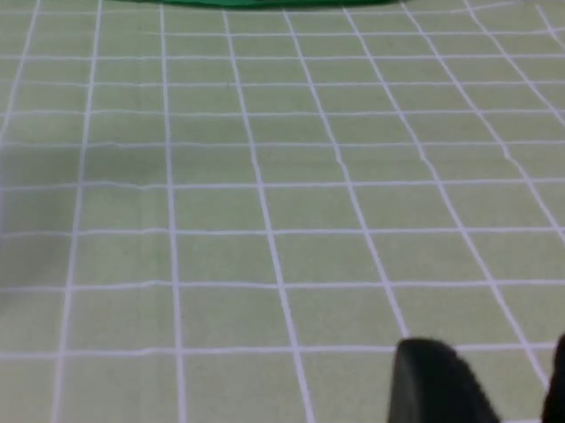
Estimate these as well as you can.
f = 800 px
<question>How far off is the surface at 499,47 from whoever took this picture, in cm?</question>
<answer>61.7</answer>
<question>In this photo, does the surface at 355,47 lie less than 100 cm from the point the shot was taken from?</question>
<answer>yes</answer>
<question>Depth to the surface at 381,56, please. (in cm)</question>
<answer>59.0</answer>
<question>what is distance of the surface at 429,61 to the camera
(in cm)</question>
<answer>58.7</answer>
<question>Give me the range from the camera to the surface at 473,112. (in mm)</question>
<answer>528</answer>
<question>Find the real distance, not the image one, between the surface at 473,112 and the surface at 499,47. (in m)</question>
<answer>0.114</answer>
